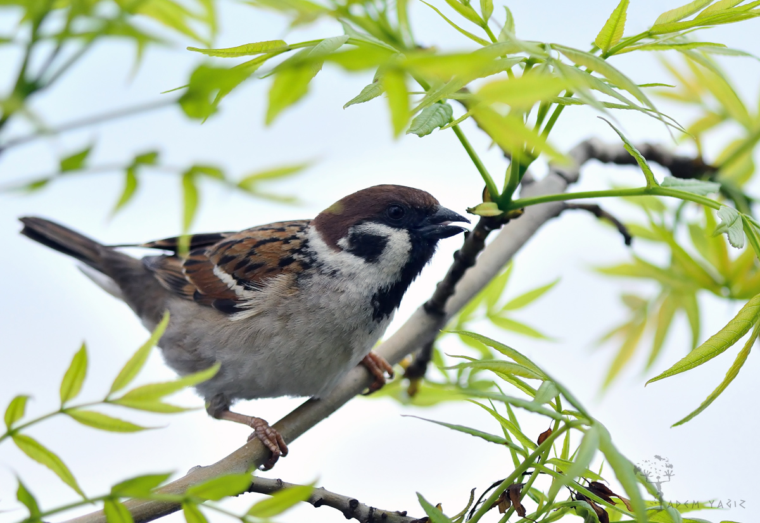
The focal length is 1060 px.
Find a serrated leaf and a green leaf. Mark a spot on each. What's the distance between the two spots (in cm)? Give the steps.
Serrated leaf: pixel (166, 387), depth ≈ 29.4 cm
Green leaf: pixel (466, 430), depth ≈ 31.4 cm
Gap across the image ≈ 8.6 cm
Depth gap = 31.4 - 29.4 = 2.0 cm
Distance = sqrt(gap across the image^2 + depth gap^2) = sqrt(8.6^2 + 2.0^2) = 8.8 cm
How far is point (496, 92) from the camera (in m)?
0.260
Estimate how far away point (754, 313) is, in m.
0.331
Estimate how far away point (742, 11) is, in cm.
34.4
